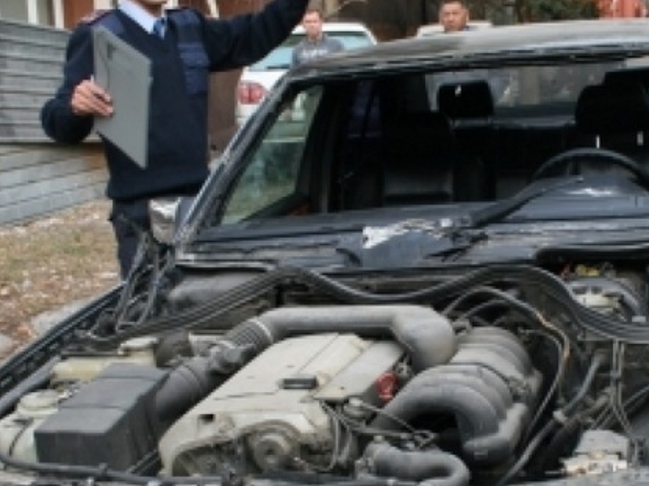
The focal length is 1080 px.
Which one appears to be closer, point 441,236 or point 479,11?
point 441,236

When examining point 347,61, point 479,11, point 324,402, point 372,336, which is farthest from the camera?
point 479,11

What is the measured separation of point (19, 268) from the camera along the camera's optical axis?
735 centimetres

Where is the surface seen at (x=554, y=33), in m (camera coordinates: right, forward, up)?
(0.82, 3.80, 0.75)

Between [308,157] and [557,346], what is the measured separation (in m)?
1.89

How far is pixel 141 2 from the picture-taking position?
4.08 m

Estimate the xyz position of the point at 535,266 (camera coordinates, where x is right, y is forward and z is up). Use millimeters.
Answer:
(560, 2832, -63)

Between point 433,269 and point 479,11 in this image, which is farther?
point 479,11

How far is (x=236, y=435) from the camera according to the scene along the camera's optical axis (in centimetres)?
221

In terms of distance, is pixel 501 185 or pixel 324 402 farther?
pixel 501 185

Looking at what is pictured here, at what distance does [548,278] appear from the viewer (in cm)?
267

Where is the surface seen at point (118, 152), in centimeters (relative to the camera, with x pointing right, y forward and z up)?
(-76, 410, 34)

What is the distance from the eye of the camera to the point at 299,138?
4.24 meters

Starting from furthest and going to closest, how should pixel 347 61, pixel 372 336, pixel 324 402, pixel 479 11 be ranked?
pixel 479 11 → pixel 347 61 → pixel 372 336 → pixel 324 402

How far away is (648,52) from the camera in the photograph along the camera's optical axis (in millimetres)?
3493

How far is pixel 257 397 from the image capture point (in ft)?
7.60

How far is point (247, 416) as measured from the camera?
2.24 metres

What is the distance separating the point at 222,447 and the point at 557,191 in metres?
1.61

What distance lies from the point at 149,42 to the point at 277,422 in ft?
7.38

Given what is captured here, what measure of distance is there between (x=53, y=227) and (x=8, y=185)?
535 millimetres

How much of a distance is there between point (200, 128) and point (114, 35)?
607 mm

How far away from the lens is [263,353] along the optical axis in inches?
104

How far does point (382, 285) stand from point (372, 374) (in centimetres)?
56
